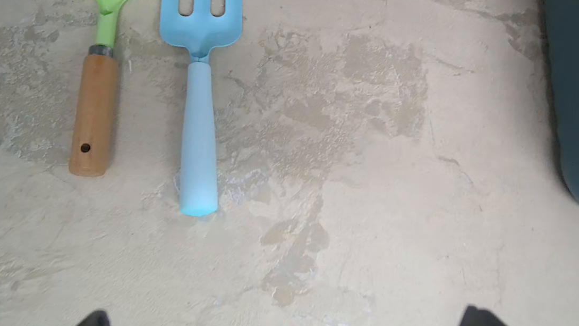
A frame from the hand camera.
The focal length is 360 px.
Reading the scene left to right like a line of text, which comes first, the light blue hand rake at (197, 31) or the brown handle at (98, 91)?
the brown handle
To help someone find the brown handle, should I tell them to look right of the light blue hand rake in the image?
no
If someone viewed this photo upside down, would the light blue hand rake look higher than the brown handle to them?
no
